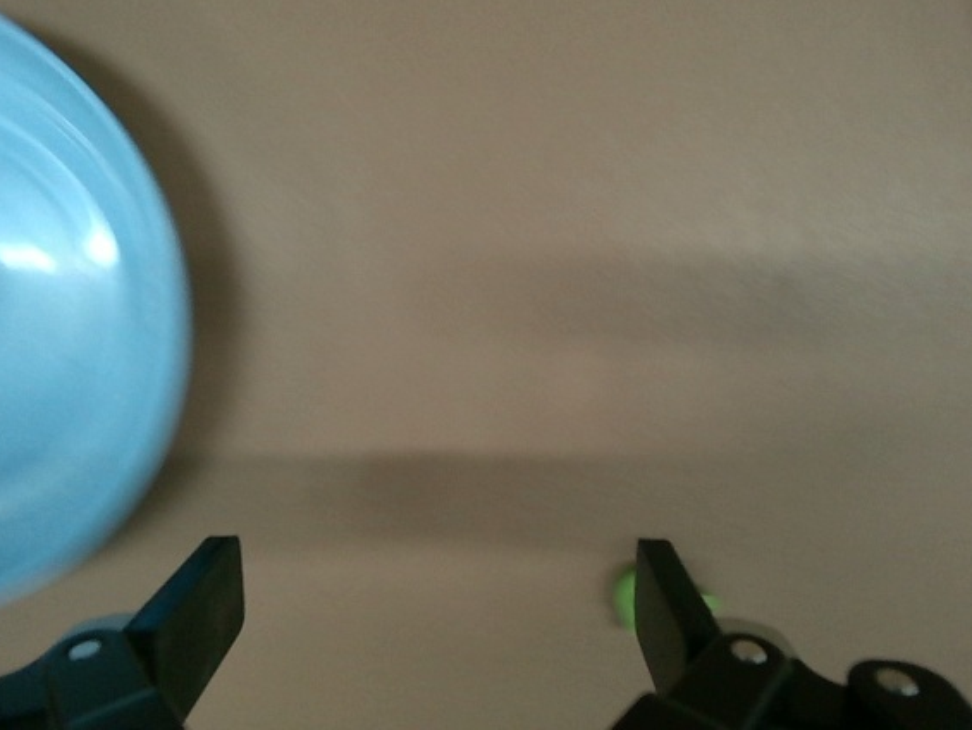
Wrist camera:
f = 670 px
- fingertip-to-blue plate at pixel x=28, y=334 displacement: left 14.4 cm, up 5.3 cm, forward 6.6 cm
